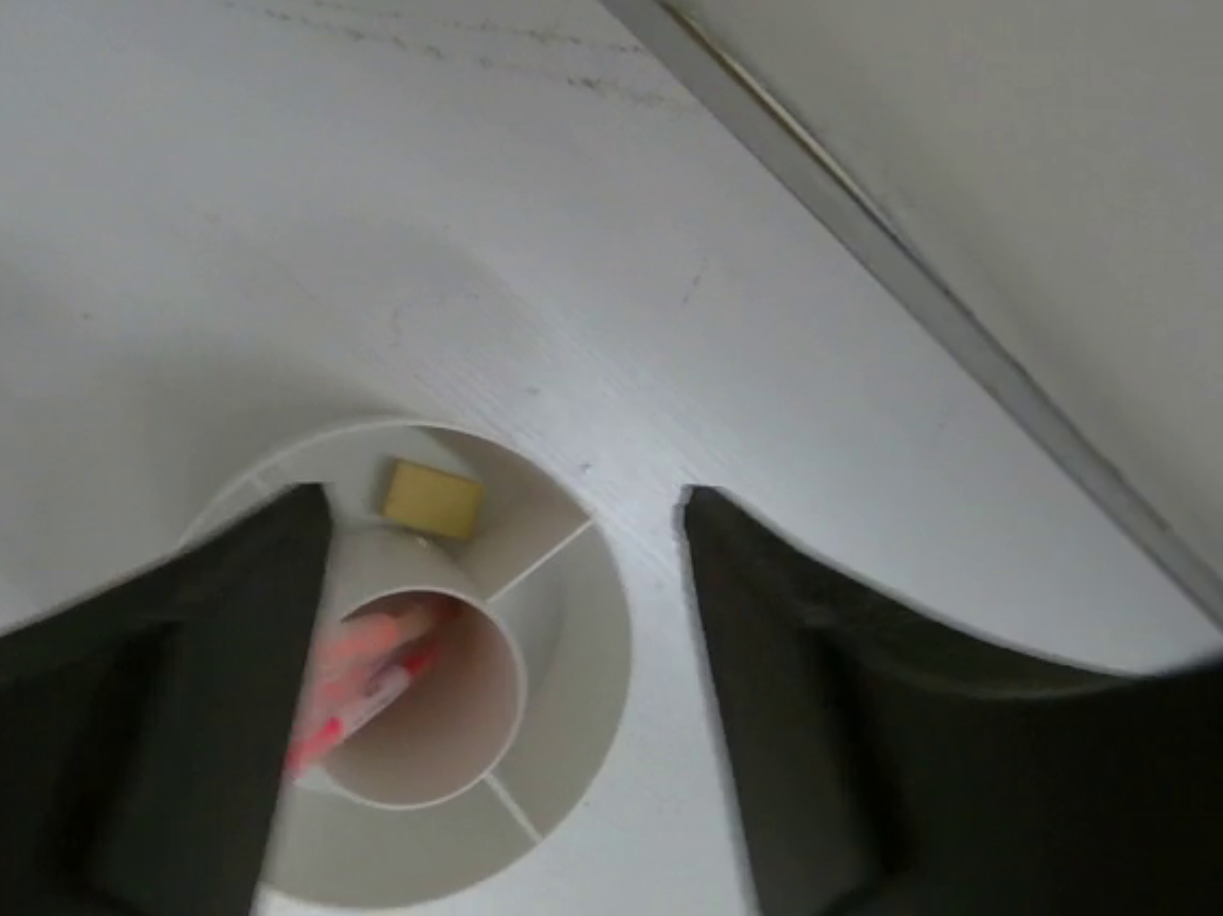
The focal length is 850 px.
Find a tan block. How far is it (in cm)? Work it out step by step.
Pixel: (431, 497)
Edges: (388, 488), (477, 515)
Size in the image = √((477 - 388)² + (515 - 488)²) = 93 px
Physical size ≈ 3.3 cm
Distance = focal length × physical size / size in the image = 850 × 3.3 / 93 = 30.2 cm
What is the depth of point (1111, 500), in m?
0.45
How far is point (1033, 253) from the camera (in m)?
0.36
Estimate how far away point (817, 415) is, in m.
0.40
